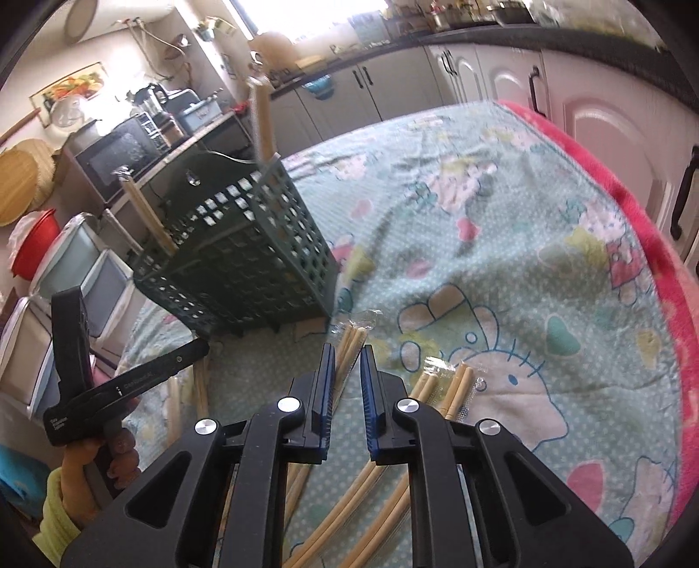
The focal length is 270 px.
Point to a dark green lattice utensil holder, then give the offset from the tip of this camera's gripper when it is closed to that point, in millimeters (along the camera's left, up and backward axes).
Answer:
(245,254), offset (70, 59, -43)

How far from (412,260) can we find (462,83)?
1.090m

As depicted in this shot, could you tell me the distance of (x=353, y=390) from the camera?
0.563ft

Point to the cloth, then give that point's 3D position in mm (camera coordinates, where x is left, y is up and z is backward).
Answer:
(517,397), at (-98, -63, -122)

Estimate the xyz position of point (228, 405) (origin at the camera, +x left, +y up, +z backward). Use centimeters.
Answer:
(10.4, -10.4, -20.3)

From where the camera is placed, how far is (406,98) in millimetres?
1282

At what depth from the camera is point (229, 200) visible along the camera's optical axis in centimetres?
21.5

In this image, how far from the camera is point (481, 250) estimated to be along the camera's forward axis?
19.3 centimetres

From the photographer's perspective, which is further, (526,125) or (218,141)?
(218,141)

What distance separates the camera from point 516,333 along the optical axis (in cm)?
14.5

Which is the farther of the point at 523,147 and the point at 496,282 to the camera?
the point at 523,147

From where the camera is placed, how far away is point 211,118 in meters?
1.253

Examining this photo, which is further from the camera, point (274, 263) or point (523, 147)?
point (523, 147)

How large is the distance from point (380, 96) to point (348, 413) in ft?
5.474

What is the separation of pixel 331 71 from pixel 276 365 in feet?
5.385

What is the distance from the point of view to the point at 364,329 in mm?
195

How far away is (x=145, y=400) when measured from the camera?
25.1cm

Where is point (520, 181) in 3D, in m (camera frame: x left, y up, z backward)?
(-0.183, 0.112, -0.224)

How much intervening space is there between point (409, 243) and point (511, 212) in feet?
0.339
